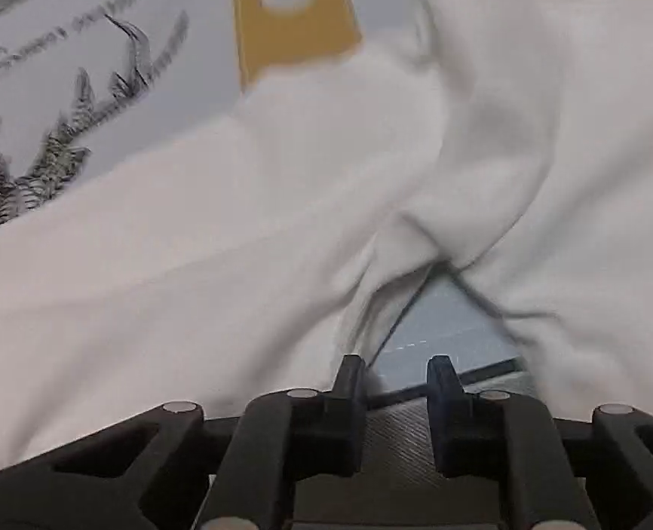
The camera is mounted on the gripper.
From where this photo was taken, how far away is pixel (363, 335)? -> 0.160 metres.
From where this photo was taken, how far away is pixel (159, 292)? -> 0.175 metres.
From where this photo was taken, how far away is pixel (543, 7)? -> 0.181 metres.
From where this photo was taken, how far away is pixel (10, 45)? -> 0.285 metres.
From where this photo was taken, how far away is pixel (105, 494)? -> 0.069 metres.
